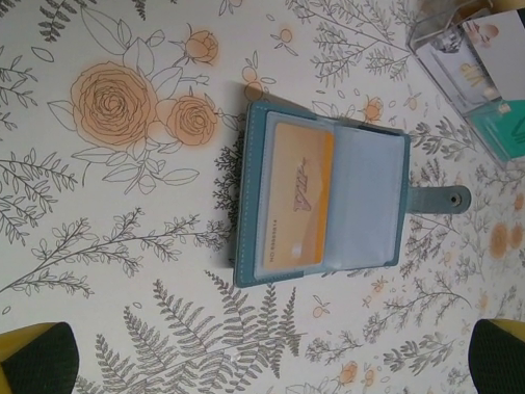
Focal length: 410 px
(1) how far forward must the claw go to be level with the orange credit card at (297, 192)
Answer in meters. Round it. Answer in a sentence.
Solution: Only counting the approach direction, the orange credit card at (297, 192) is forward of the fingertip plane by 0.15 m.
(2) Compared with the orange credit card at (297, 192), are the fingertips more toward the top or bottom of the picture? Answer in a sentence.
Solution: The fingertips are nearer the bottom of the picture than the orange credit card at (297, 192).
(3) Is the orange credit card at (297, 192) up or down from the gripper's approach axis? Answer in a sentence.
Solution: In the end effector's frame, the vertical direction toward the orange credit card at (297, 192) is down.
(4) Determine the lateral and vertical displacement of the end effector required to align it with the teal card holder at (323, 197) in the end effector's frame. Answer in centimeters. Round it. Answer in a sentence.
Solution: Aligning the claw with the teal card holder at (323, 197) in the gripper's frame takes 4 cm to the right and 5 cm down.
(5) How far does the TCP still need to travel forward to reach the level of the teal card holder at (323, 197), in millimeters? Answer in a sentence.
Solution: In the pointing direction, the distance still to close between the jaws and the teal card holder at (323, 197) is 165 mm.
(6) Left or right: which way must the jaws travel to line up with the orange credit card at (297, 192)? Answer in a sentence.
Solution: In the photo, the orange credit card at (297, 192) is found to the right of the gripper.
